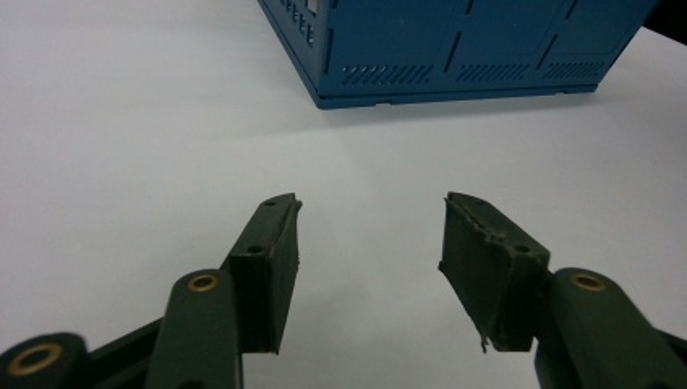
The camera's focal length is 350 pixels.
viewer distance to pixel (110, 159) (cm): 15.7
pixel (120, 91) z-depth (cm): 19.4
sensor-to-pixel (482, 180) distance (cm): 19.1
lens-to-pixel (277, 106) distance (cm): 20.9
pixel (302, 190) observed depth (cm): 16.3
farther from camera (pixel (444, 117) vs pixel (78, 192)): pixel (444, 117)
